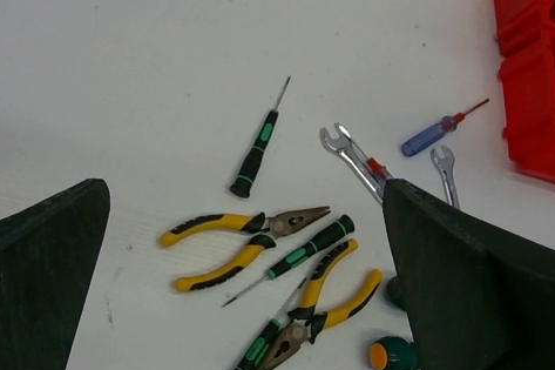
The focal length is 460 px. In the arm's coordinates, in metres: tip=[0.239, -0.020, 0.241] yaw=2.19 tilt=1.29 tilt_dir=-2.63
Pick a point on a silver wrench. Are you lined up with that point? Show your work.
Silver wrench: at (442, 161)
Spot straight below the gripper: (148, 269)
Gap right in the picture ≈ 0.320 m
Gap up in the picture ≈ 0.129 m
Picture right, in the arm's axes = (cos(yaw), sin(yaw)) = (cos(2.19), sin(2.19)) = (-0.580, 0.814)
Picture up, in the arm's axes = (-sin(yaw), cos(yaw)) = (-0.814, -0.580)
Move = gap right * picture right + gap up * picture up = 0.320 * (-0.580, 0.814) + 0.129 * (-0.814, -0.580) = (-0.291, 0.186) m
New position = tip + move = (0.239, -0.020) + (-0.291, 0.186) = (-0.052, 0.166) m
Length of the move = sqrt((-0.291)^2 + 0.186^2) = 0.345 m
Lined up (within 0.02 m)? 0.345 >= 0.02, so no
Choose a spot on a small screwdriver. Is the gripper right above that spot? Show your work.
Small screwdriver: at (438, 130)
Spot straight below the gripper: (148, 269)
Gap right in the picture ≈ 0.312 m
Gap up in the picture ≈ 0.162 m
Picture right, in the arm's axes = (cos(yaw), sin(yaw)) = (cos(2.19), sin(2.19)) = (-0.580, 0.814)
Picture up, in the arm's axes = (-sin(yaw), cos(yaw)) = (-0.814, -0.580)
Move = gap right * picture right + gap up * picture up = 0.312 * (-0.580, 0.814) + 0.162 * (-0.814, -0.580) = (-0.313, 0.160) m
New position = tip + move = (0.239, -0.020) + (-0.313, 0.160) = (-0.074, 0.140) m
Length of the move = sqrt((-0.313)^2 + 0.160^2) = 0.352 m
Lined up (within 0.02 m)? 0.352 >= 0.02, so no
